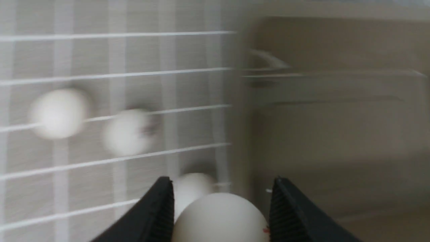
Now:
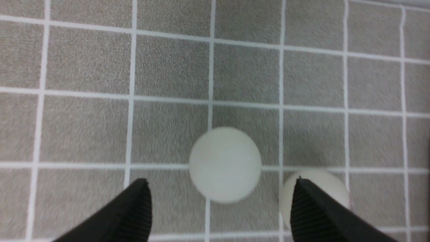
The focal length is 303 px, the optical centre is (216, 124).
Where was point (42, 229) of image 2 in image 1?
out of view
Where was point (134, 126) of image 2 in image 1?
out of view
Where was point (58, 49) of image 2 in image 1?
out of view
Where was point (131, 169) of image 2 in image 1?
out of view
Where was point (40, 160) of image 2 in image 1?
out of view
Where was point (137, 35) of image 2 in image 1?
out of view
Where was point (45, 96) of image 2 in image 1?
out of view
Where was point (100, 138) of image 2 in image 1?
out of view
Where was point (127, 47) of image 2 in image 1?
out of view
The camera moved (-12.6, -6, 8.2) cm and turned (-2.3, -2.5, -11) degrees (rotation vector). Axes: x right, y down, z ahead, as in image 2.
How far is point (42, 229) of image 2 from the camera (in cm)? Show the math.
Same point in image 1: out of view, so can't triangulate
Depth ≈ 16.0 cm
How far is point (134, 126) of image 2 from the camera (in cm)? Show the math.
Same point in image 1: out of view, so can't triangulate
Depth ≈ 17.7 cm
